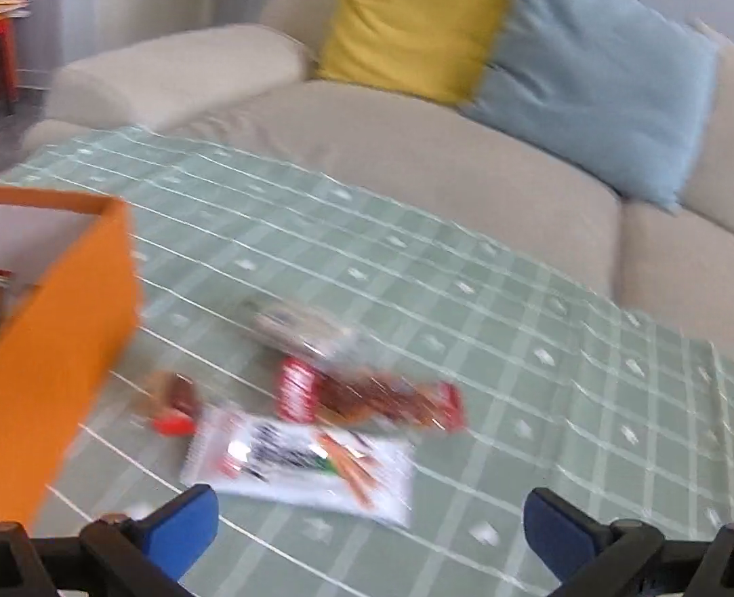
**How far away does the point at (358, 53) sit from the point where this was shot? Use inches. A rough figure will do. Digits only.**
40

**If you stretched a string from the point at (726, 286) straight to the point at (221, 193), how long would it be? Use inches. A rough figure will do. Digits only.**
28

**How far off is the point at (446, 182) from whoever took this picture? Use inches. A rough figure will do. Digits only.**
27

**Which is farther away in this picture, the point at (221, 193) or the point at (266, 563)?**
point at (221, 193)

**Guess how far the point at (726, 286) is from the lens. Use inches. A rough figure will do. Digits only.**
24

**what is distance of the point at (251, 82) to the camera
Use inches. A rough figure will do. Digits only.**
38

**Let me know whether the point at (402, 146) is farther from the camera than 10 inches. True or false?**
True.

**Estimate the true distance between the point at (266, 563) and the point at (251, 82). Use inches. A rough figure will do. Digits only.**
37

